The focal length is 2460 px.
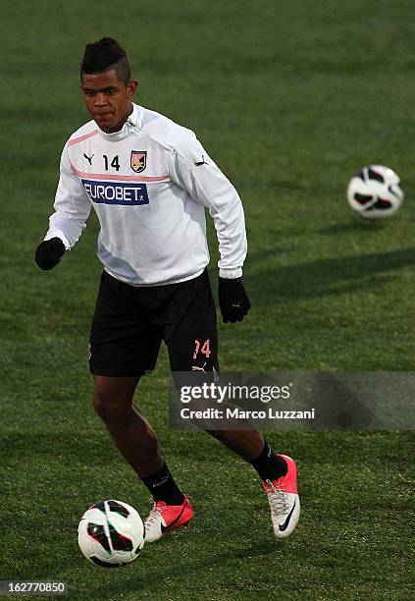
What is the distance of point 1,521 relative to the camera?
12852 millimetres

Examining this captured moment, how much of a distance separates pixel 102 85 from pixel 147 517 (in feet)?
8.58

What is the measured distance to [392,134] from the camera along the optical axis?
95.0 ft

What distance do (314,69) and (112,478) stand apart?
833 inches

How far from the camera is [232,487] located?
45.1 ft

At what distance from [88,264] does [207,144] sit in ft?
23.3

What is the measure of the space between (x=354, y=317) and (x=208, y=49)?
58.7 ft

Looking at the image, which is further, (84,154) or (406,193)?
(406,193)

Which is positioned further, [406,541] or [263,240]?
[263,240]

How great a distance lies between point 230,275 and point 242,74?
22.4 meters

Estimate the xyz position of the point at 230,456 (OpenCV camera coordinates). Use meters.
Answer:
(0.13, 0.92, 14.64)

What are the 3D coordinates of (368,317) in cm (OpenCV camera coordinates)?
(124, 13, 1902)

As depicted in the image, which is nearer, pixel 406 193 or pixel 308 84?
pixel 406 193

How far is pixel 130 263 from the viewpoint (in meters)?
12.0

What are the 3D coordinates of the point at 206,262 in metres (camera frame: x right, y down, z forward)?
(0.00, -0.19, 12.25)

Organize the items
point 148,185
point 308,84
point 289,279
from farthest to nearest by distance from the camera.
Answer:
point 308,84
point 289,279
point 148,185

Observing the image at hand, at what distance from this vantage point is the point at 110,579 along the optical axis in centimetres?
1166

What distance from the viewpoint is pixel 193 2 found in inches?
1633

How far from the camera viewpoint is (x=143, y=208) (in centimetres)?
1169

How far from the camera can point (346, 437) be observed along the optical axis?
15070 millimetres

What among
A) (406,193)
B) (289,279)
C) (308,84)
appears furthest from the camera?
(308,84)

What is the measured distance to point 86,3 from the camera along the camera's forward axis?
136 feet

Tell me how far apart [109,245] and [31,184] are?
13.8 m
